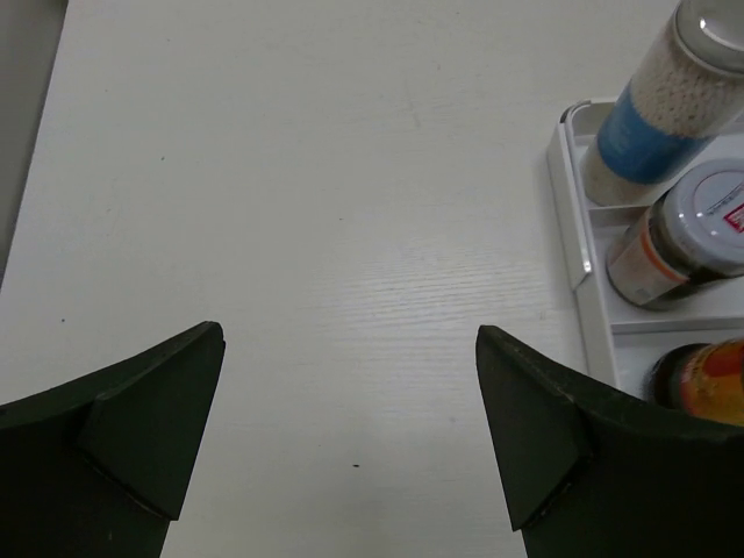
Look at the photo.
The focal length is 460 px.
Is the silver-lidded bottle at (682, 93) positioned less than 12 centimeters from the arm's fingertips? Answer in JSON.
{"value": false}
